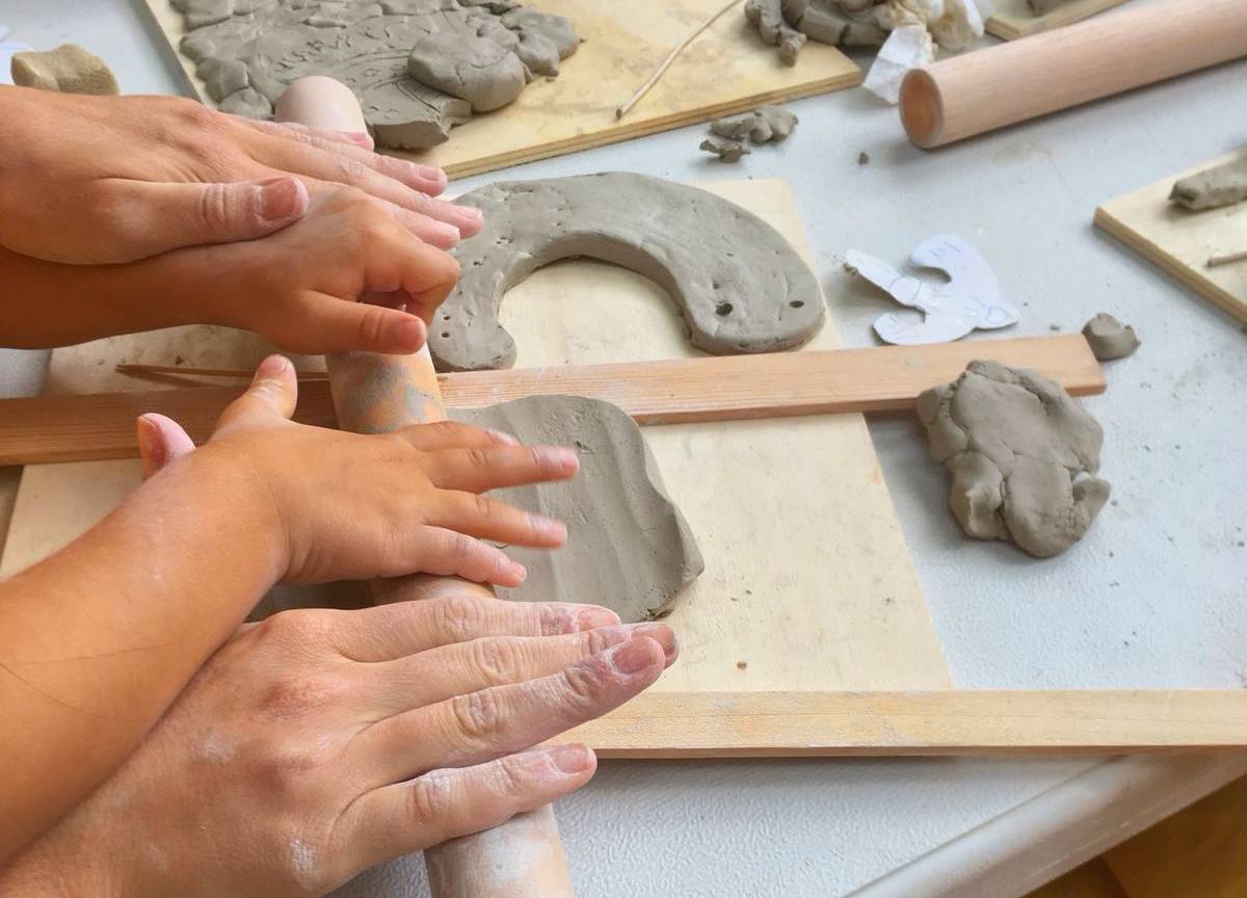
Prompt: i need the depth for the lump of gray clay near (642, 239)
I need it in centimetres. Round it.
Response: 51 centimeters or so.

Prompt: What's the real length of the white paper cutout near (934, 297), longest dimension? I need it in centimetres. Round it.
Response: Estimated 6 centimeters.

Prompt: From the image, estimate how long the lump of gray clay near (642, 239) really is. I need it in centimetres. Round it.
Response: About 12 centimeters, I think.

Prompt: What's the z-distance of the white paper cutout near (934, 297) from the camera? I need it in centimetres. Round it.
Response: Somewhere near 52 centimeters.

